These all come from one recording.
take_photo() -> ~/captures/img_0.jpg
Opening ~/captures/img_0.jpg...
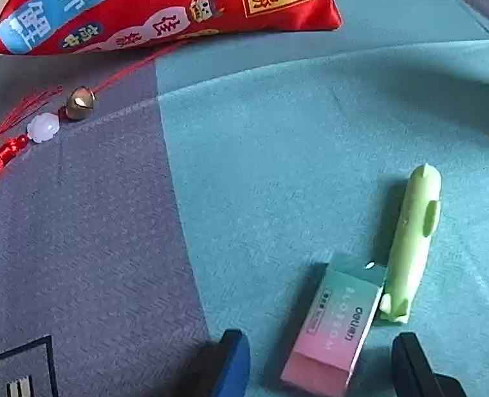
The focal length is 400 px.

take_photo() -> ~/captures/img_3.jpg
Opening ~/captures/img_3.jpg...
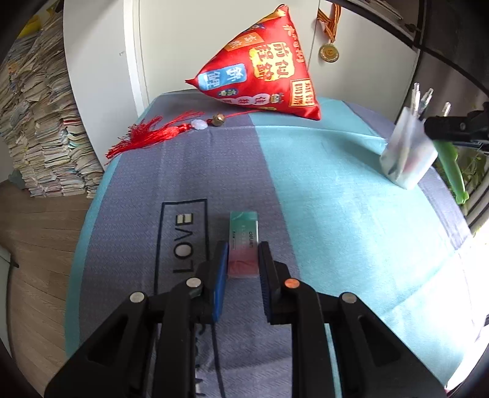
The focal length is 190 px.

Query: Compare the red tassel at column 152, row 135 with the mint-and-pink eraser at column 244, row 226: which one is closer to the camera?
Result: The nearer one is the mint-and-pink eraser.
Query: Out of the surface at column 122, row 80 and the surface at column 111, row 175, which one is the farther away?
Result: The surface at column 122, row 80 is deeper.
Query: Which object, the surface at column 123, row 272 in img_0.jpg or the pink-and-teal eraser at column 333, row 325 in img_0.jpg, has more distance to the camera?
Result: The surface at column 123, row 272 in img_0.jpg is further.
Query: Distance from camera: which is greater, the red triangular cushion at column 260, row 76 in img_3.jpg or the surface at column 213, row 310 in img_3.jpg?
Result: My answer is the red triangular cushion at column 260, row 76 in img_3.jpg.
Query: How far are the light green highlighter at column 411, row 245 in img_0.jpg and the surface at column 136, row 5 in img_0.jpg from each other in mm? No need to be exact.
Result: About 175 millimetres, straight-line.
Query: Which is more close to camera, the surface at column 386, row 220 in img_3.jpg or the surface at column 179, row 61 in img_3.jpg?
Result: The surface at column 386, row 220 in img_3.jpg, it seems.
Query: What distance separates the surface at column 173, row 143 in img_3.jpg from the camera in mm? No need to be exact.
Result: That's 204 millimetres.
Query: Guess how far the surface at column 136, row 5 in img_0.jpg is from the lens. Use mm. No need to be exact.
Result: About 185 millimetres from the camera.
